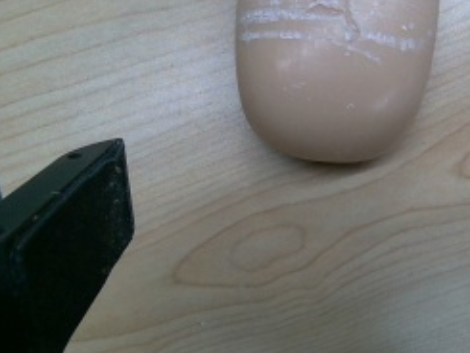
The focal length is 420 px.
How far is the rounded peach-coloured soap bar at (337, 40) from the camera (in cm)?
11.7
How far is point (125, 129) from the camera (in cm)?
13.8
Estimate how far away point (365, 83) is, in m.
0.110
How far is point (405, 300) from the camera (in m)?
0.133
